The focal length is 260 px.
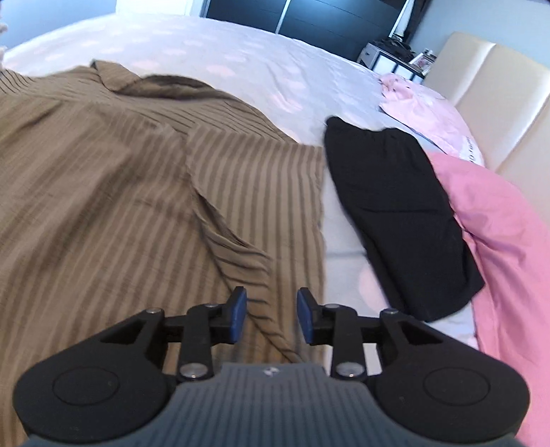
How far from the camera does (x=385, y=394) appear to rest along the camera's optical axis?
4.4 cm

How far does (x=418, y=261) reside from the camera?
26.7 cm

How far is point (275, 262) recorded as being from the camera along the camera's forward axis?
199 mm

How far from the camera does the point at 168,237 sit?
20.1 centimetres

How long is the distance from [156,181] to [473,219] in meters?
0.47

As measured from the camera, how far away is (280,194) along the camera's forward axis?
25.7 centimetres

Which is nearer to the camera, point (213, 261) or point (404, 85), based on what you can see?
point (213, 261)

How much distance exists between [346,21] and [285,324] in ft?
7.75

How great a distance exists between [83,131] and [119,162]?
102 millimetres

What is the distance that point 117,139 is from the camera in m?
0.26

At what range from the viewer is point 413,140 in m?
0.47

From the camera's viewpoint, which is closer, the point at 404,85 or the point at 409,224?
the point at 409,224

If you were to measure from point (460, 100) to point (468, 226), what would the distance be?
3.002ft

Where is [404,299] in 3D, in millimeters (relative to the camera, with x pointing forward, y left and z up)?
(236, -129, -75)

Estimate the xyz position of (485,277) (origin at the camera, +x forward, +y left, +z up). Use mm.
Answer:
(304, -319, -80)

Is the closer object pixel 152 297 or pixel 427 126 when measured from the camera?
pixel 152 297

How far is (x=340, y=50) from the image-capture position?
1.86 m
